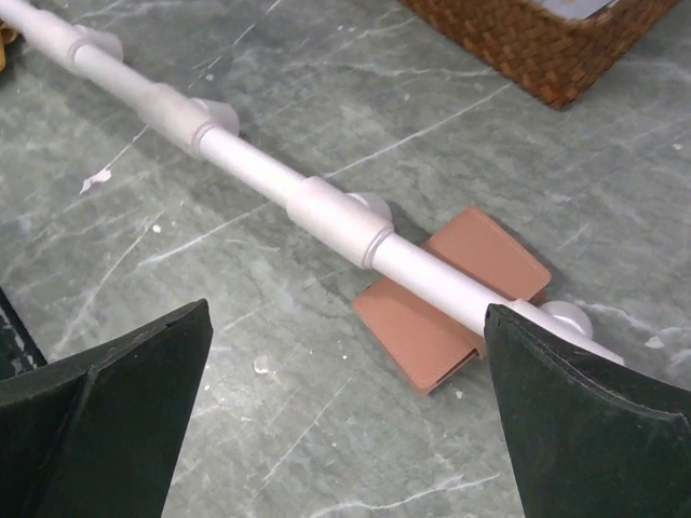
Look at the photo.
How far from the camera would you say the point at x=286, y=52 is in inches? Digits only.
Answer: 15.8
Which is farther away in this picture, the point at x=52, y=473 or the point at x=15, y=198?
Answer: point at x=15, y=198
I'd like the distance from the camera to the point at x=119, y=396. I need it in inches. Digits only.
Answer: 3.8
What's the range from the camera to the point at x=501, y=346 in inches? Digits only.
Answer: 5.1
Quick one: depth of the point at x=63, y=157 in inches? Digits only.
Answer: 16.9
Checking: how far is the point at x=136, y=289 from my camera right now in inches? Digits only.
Answer: 14.7
Find the distance between the point at x=52, y=473 and the point at x=15, y=198. I need it in inches. Digits only.
Answer: 17.4
